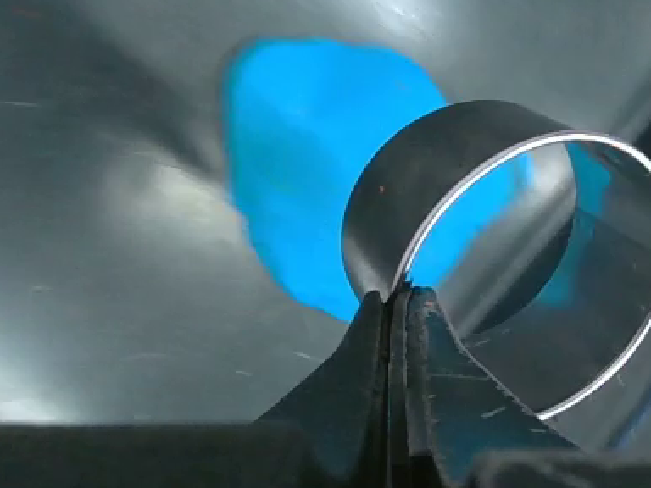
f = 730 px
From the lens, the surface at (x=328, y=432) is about 8 centimeters away.
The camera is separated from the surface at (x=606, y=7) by 28 centimeters.
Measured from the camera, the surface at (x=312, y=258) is 26 centimeters away.
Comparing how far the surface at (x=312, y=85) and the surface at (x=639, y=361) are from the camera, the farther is the surface at (x=639, y=361).
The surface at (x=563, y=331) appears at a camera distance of 18 centimeters.
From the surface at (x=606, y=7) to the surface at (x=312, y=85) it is 13 centimeters.
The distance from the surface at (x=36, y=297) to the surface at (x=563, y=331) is 16 centimeters.
